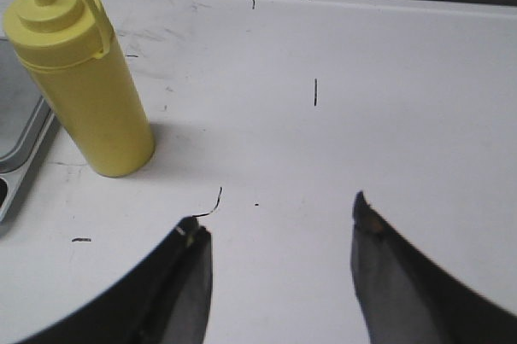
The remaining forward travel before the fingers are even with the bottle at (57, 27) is 16.2 cm.
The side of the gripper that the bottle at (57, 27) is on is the left.
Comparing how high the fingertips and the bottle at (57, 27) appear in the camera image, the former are lower.
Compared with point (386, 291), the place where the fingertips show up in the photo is higher.
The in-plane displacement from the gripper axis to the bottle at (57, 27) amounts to 13.2 cm to the left and 3.9 cm up.
